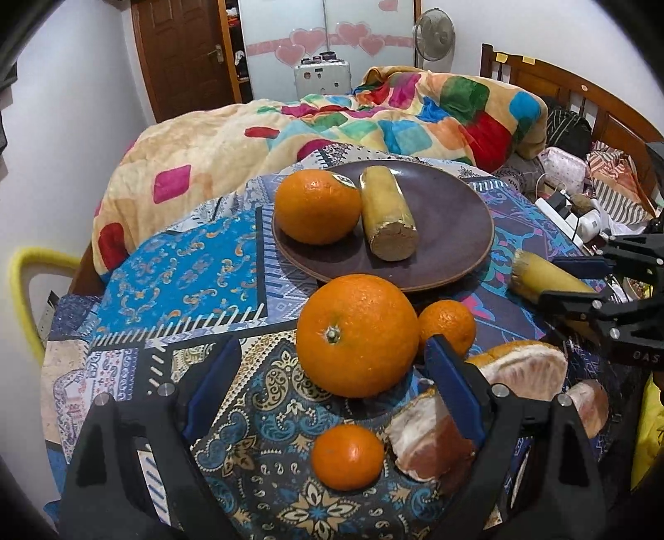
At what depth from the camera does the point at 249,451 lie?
109 millimetres

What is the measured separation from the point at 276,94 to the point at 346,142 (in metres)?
1.60

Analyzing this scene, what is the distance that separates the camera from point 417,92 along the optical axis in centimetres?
63.8

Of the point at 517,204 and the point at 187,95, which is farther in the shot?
the point at 187,95

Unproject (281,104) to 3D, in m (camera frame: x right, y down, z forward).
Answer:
(-0.186, -0.596, 0.783)

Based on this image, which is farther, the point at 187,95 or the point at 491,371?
the point at 187,95

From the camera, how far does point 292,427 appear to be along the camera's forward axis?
0.12m

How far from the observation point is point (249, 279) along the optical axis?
19.8 cm

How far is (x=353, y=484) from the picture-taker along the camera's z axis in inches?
3.18

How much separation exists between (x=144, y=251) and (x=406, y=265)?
0.29m

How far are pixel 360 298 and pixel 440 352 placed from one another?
0.04 m

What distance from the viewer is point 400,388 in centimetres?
12.9

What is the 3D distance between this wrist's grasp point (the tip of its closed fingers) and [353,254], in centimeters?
8.2

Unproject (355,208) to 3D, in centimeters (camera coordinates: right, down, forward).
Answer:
(1.6, -4.4, 18.6)

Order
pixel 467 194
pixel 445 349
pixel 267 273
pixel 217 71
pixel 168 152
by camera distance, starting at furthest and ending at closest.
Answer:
pixel 217 71 → pixel 168 152 → pixel 467 194 → pixel 267 273 → pixel 445 349

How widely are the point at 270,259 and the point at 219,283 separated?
4.8 centimetres

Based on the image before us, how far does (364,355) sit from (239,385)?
8.7 cm

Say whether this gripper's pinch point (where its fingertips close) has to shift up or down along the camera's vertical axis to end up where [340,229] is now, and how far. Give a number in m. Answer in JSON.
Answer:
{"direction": "up", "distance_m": 0.063}

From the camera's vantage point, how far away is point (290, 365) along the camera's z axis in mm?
147

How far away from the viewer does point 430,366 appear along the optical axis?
0.10 meters

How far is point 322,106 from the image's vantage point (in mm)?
802

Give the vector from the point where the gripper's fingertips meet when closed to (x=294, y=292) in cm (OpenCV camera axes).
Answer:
(-2.7, -1.7, 5.4)

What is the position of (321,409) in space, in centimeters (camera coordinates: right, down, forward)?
(-0.6, 7.8, 12.6)

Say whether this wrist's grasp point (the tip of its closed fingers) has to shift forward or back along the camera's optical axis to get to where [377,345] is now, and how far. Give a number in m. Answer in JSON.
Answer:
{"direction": "back", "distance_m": 0.026}

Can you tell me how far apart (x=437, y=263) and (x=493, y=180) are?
0.19 metres

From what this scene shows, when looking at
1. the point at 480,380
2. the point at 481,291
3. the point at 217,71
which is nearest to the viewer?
the point at 480,380
